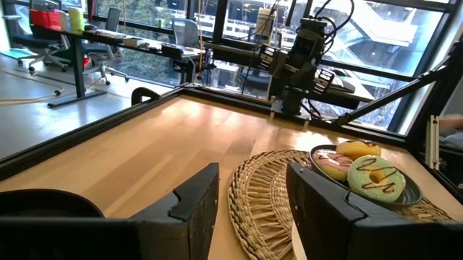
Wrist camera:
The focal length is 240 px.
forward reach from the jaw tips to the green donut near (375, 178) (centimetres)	23.8
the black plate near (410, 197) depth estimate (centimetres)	39.0
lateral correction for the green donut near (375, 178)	right
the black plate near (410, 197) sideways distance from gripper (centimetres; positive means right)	+28.7
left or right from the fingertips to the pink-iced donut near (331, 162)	right
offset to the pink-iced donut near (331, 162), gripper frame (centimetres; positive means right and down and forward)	(+16.7, +14.0, +28.4)
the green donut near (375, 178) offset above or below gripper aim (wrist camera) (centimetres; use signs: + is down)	+14.6
